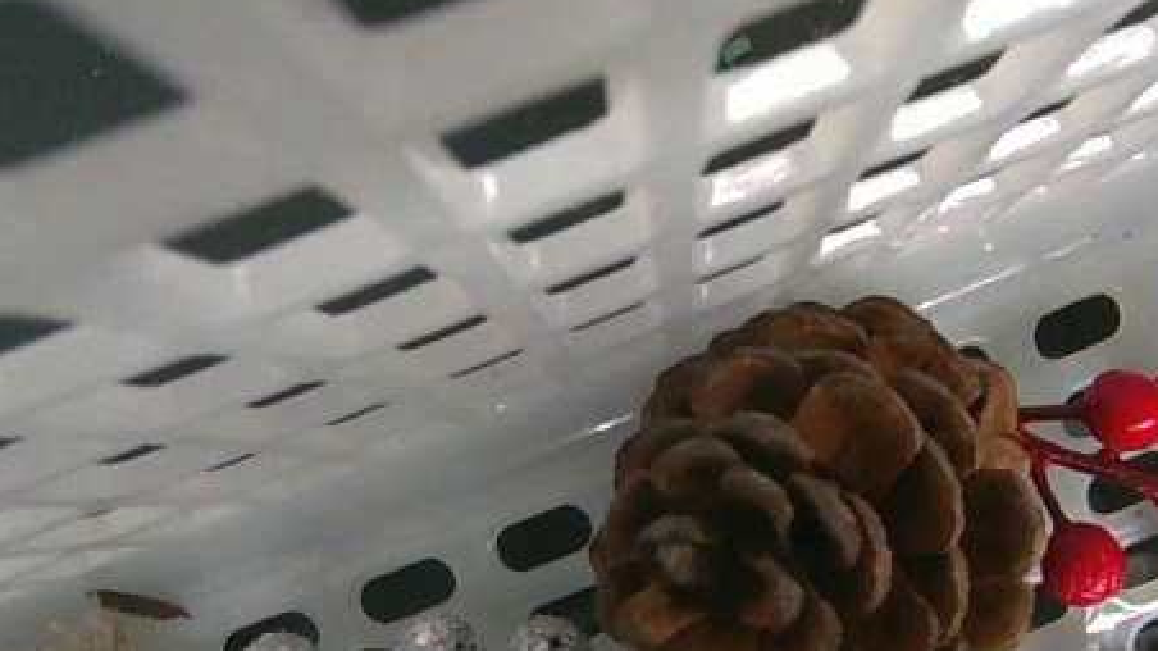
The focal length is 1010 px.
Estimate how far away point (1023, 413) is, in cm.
10.4
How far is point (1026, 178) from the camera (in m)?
0.084
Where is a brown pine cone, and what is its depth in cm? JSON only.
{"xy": [818, 539], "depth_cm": 7.4}
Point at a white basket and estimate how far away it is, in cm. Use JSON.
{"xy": [277, 360], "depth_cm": 5.4}
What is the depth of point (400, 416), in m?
0.082
